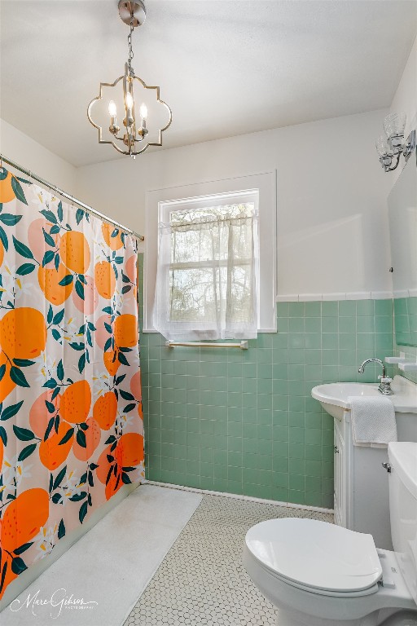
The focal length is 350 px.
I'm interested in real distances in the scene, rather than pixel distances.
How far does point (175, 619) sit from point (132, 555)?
45 cm

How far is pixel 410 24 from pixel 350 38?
0.80ft

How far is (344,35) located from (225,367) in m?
1.90

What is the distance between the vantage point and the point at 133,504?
89.0 inches

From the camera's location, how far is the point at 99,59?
1733 millimetres

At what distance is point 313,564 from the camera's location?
107 centimetres

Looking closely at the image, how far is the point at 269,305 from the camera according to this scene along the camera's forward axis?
2318mm

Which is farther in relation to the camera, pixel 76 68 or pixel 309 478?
pixel 309 478

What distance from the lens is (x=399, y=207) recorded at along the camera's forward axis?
1803mm

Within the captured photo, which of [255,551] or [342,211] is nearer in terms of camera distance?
[255,551]

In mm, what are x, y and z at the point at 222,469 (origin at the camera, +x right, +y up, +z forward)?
(98, -1073, 2379)

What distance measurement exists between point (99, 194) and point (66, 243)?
1.19 meters

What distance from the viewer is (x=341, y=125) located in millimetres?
2205

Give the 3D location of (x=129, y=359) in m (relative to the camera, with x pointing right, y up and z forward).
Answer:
(-0.53, -0.31, 2.35)

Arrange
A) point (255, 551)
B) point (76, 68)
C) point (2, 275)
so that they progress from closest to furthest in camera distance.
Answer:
point (255, 551), point (2, 275), point (76, 68)

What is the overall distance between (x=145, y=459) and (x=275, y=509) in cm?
99

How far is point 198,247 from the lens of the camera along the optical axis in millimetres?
2455

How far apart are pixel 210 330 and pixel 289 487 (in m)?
1.14

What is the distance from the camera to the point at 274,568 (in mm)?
1047

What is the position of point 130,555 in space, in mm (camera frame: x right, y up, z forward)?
(-396, -1234, 1770)

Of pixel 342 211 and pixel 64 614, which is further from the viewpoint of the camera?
pixel 342 211

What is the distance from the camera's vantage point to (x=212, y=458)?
2404 mm

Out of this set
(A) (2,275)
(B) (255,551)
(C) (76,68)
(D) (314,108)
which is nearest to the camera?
(B) (255,551)
